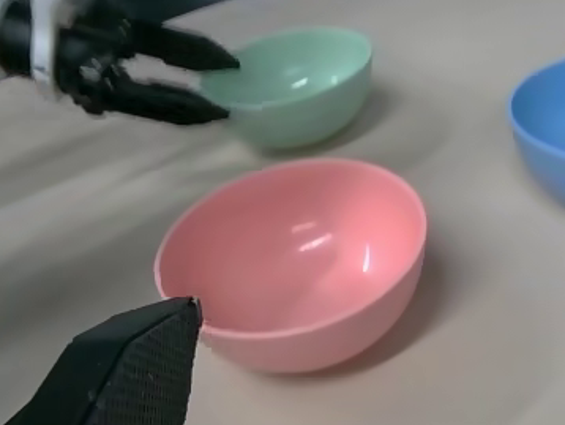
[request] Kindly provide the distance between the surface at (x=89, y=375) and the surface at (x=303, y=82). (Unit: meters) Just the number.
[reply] 0.466
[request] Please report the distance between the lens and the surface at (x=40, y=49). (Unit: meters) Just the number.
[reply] 0.397
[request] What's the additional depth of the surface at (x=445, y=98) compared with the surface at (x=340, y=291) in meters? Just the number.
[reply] 0.141
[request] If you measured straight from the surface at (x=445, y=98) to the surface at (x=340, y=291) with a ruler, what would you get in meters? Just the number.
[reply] 0.214
